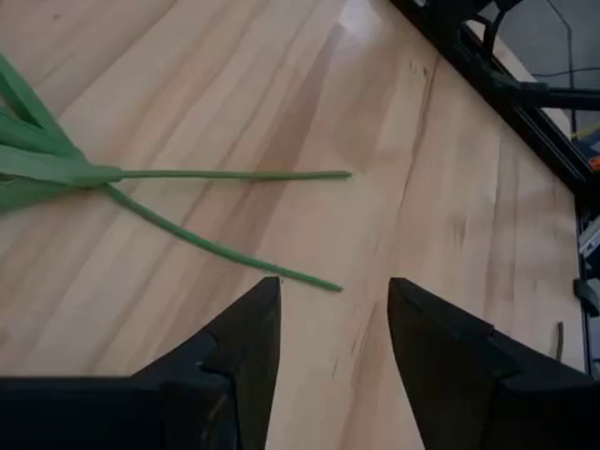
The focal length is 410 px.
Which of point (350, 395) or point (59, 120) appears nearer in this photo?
point (59, 120)

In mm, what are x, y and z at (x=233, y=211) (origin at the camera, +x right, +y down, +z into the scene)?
(-47, -9, 283)

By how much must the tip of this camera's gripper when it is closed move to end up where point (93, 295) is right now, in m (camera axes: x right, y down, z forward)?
(-0.122, 0.018, 0.108)

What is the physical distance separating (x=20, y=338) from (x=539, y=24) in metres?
4.307

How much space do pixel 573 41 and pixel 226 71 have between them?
446.1 centimetres

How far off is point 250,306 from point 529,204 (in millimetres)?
559

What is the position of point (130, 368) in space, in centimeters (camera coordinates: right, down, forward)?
(-9.1, 7.7, 21.6)

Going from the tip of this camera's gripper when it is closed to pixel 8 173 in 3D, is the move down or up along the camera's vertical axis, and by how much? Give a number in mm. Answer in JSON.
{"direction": "up", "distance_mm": 46}

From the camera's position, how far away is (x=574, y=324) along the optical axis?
508 mm

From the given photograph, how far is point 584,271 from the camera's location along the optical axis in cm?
56.9

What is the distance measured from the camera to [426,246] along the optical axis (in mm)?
389

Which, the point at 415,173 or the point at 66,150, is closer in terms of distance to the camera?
the point at 66,150

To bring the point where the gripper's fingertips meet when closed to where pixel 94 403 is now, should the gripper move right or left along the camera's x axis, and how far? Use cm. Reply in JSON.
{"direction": "left", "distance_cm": 2.9}

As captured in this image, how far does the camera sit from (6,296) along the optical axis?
19.6 cm

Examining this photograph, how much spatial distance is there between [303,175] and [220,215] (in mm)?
84

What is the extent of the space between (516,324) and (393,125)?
0.832 feet

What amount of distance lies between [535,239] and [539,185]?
0.102 m

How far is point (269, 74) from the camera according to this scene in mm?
344

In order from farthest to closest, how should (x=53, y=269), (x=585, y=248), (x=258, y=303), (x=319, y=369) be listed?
(x=585, y=248), (x=319, y=369), (x=53, y=269), (x=258, y=303)

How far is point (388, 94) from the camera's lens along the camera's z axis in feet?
1.421

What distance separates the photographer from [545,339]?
0.459 metres

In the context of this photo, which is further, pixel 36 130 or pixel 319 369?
pixel 319 369

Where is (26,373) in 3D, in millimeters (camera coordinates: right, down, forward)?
(-130, 71, 191)

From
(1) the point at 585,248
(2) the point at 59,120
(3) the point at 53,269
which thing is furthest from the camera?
(1) the point at 585,248

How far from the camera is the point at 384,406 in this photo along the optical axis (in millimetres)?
301

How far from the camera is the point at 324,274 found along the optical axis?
30.9 cm

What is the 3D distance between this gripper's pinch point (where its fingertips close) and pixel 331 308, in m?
0.198
